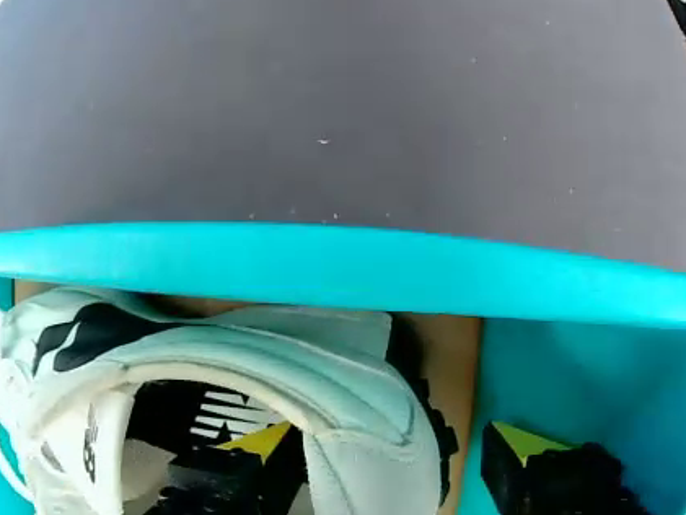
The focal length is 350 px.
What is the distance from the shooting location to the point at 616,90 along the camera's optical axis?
166 millimetres

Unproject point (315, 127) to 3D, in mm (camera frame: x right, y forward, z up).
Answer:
(-17, 180, 71)

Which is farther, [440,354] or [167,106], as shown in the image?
[167,106]

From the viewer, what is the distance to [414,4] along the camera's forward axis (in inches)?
7.15

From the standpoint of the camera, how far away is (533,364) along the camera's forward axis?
0.350 ft

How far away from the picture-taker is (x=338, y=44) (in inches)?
7.21

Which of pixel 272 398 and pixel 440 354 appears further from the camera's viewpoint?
pixel 440 354

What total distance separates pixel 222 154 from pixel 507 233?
6.45 inches

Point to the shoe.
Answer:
(343, 385)

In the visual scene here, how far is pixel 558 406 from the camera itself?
0.084m

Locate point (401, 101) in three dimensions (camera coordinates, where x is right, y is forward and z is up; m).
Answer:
(0.030, 0.177, 0.088)

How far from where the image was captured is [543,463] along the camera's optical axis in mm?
61

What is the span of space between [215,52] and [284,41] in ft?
0.156

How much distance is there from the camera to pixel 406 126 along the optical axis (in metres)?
0.176

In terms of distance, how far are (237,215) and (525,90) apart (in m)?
0.184

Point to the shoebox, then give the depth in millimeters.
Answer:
(318, 266), 39 millimeters

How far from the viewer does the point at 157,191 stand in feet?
0.613

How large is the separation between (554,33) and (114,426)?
0.309 metres

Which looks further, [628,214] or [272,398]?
[628,214]
